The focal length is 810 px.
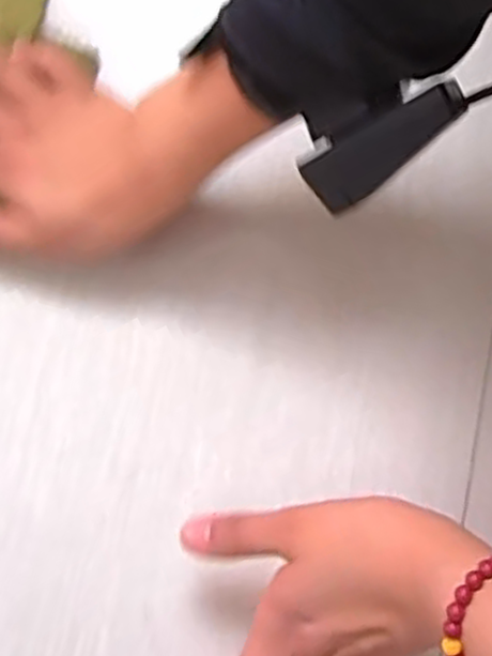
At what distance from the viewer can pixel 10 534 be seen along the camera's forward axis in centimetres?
39.6

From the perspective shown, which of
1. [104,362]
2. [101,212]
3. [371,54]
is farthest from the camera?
[104,362]

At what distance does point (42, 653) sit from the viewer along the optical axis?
1.287 feet

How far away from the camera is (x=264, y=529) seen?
0.340 metres

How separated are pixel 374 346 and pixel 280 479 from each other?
8.1 centimetres

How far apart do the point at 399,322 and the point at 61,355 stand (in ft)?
0.558

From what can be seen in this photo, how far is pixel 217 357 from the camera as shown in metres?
0.408

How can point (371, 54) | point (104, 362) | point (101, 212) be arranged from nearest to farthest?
1. point (371, 54)
2. point (101, 212)
3. point (104, 362)

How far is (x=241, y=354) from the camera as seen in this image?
0.408 meters

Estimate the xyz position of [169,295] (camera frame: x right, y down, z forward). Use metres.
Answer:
(-0.038, -0.017, 0.411)

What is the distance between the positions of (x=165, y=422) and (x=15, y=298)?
98mm

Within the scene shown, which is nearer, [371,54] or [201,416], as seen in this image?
[371,54]

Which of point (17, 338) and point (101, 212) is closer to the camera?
point (101, 212)

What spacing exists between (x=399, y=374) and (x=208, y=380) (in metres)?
0.095

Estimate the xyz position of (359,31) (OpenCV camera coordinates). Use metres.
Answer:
(0.040, -0.105, 0.281)

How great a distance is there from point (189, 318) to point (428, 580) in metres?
0.174

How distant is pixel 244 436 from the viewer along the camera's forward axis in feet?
1.320

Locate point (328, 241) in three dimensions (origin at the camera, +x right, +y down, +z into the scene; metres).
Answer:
(0.042, -0.044, 0.412)

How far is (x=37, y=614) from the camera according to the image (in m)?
0.394

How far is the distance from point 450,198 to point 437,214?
1.1 cm

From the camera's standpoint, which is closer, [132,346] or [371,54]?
[371,54]

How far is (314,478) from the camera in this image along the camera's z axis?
39.8 cm

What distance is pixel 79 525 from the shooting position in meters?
0.395
